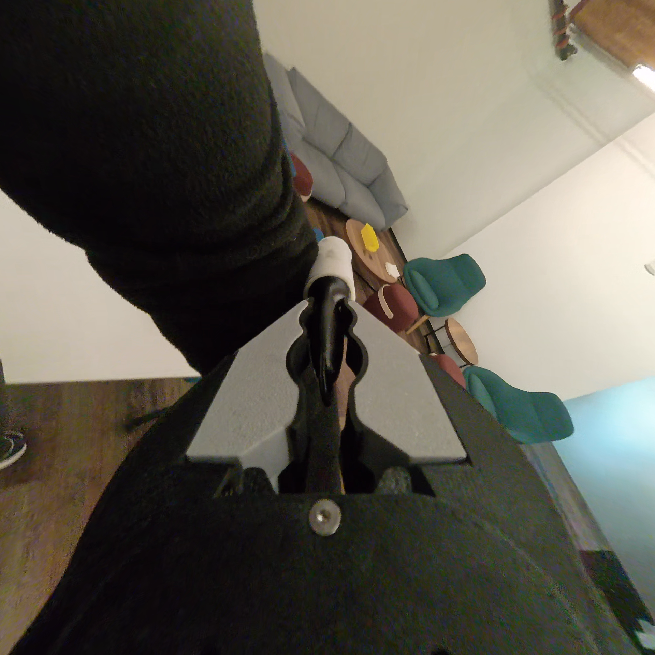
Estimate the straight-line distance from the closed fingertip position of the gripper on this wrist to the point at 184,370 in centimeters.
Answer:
59.9

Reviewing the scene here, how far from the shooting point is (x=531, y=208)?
310.8 centimetres

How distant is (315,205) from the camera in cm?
326.4

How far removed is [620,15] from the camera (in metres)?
2.69

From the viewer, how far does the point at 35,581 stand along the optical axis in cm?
78.9

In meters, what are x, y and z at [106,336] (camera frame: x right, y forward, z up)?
(-0.454, 0.566, -0.018)

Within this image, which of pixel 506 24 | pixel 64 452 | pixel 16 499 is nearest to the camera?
pixel 16 499

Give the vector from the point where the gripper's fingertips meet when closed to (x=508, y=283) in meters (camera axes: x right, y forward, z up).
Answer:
(2.093, 3.032, 0.497)

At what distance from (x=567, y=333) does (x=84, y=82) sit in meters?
3.69

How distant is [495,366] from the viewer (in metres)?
3.19

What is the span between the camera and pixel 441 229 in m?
4.07

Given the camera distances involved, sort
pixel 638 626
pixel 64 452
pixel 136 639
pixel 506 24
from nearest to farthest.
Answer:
pixel 136 639 < pixel 64 452 < pixel 638 626 < pixel 506 24

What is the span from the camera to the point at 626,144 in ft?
8.61

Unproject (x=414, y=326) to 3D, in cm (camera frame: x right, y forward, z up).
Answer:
(101.9, 321.4, 0.6)

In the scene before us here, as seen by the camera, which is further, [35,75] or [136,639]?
[35,75]

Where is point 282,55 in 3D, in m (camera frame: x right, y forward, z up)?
(-0.425, 2.584, 2.555)

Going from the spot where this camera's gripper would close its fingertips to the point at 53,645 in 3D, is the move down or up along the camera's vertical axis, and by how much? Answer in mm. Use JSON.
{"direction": "down", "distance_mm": 59}

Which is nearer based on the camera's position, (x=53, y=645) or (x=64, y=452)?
(x=53, y=645)

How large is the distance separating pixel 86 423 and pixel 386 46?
3895mm

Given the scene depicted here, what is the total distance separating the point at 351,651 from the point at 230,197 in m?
0.13

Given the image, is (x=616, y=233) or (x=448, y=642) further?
(x=616, y=233)

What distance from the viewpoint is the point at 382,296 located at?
251.3cm

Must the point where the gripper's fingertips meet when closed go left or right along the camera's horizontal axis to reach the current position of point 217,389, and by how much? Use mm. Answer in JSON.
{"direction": "left", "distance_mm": 33}

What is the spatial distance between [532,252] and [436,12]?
2547mm

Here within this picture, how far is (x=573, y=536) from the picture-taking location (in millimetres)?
3659

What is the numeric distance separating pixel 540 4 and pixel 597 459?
4599 mm

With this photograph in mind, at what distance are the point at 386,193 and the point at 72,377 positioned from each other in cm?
384.9
